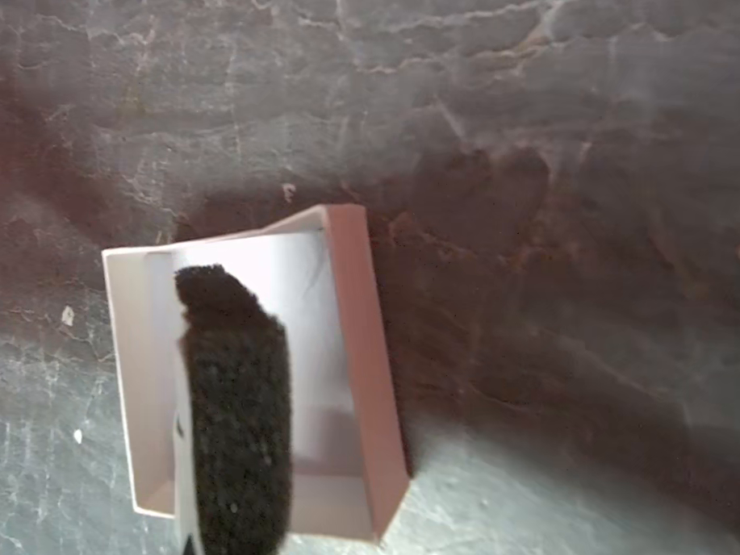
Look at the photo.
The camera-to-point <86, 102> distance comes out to 18.7 cm.
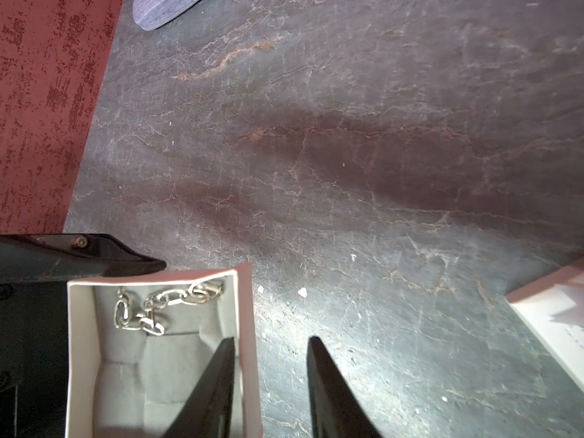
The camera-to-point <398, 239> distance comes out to 21.5 cm.
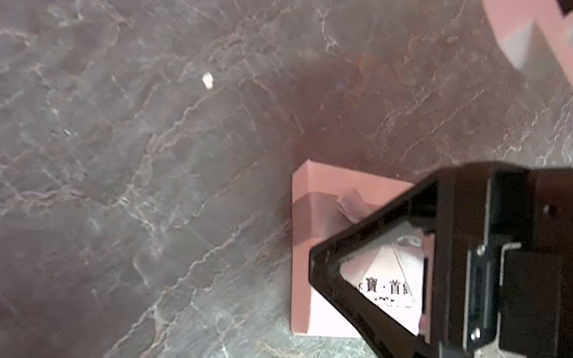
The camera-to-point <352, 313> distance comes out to 14.9 cm.
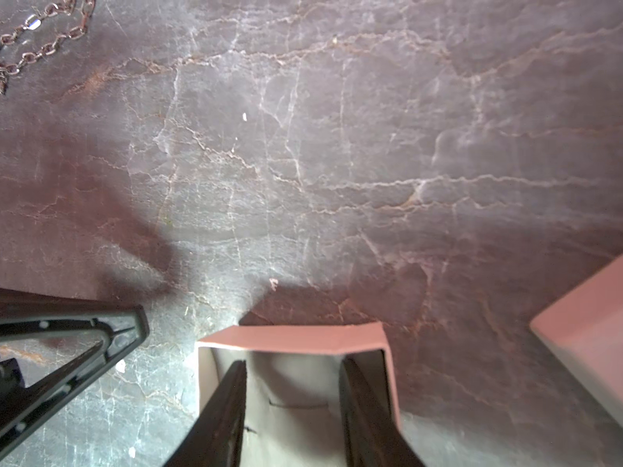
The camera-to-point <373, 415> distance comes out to 7.4 cm.
